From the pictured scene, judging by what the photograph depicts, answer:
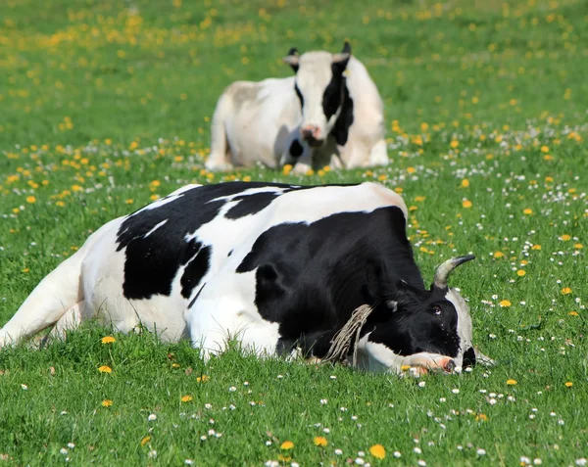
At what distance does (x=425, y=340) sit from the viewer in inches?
423

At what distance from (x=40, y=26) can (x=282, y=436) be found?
225 ft

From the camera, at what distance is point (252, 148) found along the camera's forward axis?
31.6m

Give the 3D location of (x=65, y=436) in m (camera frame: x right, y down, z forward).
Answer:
(-1.20, 1.06, 9.42)

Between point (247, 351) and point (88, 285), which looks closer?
point (247, 351)

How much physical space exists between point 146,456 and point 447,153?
20613 millimetres

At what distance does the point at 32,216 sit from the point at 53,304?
6005 millimetres

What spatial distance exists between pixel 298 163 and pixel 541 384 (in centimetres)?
1773

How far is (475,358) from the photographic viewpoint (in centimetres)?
1129

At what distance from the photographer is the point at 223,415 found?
9.88 meters

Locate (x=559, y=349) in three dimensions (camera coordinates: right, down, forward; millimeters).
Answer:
(1822, 795, 12375)

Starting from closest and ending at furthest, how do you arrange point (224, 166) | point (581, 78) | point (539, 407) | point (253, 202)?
1. point (539, 407)
2. point (253, 202)
3. point (224, 166)
4. point (581, 78)

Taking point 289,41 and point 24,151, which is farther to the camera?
point 289,41

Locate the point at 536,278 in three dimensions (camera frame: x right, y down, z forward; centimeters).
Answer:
(208, 39, 1548)

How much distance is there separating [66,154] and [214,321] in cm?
2032

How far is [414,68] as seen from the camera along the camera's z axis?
181 ft

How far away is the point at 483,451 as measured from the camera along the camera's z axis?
8539 millimetres

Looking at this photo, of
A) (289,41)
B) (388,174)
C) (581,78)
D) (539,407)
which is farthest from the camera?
(289,41)

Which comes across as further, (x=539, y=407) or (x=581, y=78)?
(x=581, y=78)

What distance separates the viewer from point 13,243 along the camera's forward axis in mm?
19891

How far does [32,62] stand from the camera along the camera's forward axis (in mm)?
62500

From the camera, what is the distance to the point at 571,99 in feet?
139

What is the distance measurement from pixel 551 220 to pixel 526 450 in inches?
405
